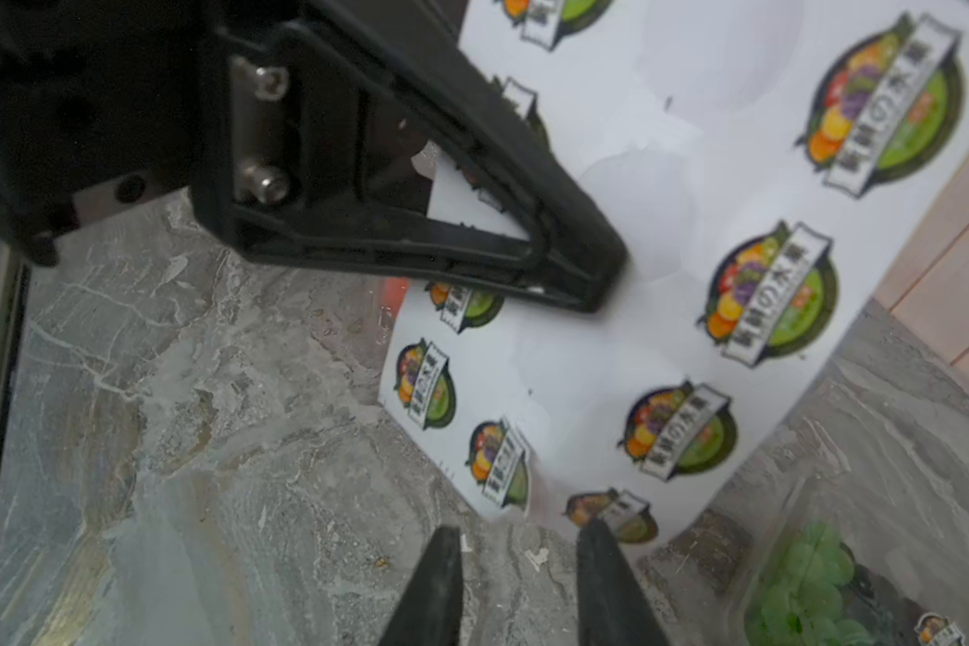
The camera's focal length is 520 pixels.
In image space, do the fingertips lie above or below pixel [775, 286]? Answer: Below.
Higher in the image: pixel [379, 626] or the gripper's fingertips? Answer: The gripper's fingertips.
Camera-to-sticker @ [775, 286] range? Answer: 8.7 centimeters.
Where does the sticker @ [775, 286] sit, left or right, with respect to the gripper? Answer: Right.
